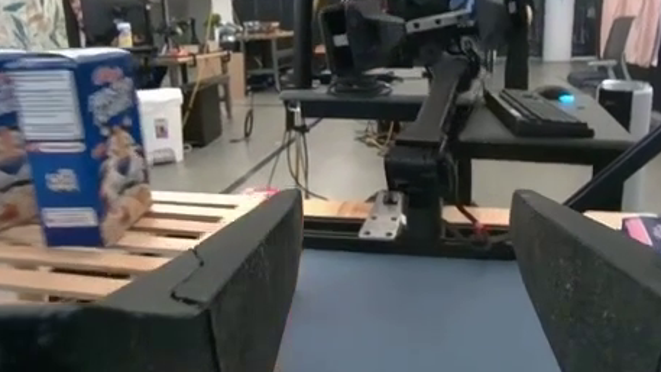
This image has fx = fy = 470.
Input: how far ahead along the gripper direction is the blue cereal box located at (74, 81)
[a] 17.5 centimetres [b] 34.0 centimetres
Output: a
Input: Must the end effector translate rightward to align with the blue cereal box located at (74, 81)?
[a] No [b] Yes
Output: a
